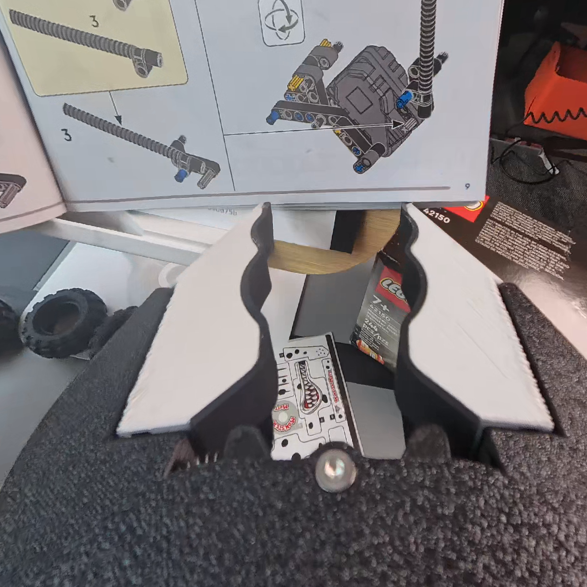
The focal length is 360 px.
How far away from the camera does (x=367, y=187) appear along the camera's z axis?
14.3cm

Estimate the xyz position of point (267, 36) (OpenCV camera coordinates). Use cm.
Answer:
(-0.9, -9.6, 12.1)

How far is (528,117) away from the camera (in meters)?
1.44

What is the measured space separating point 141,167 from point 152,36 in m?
0.05

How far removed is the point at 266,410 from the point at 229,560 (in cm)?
3.4

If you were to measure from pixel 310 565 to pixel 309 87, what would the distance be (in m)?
0.14

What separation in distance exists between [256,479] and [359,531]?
1.5 cm

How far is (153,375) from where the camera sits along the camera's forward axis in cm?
7.7

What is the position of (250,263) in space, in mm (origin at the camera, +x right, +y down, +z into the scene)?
(-11, -10, 101)

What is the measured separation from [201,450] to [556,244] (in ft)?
0.73

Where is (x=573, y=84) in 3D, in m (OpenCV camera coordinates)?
(1.170, -0.875, 1.228)

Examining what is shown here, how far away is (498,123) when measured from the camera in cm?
151.8

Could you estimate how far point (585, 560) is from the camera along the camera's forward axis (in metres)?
0.04

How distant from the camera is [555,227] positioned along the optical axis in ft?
0.66

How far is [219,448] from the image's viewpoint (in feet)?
0.24

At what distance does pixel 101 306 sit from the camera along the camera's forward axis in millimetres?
323

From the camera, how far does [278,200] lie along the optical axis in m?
0.16
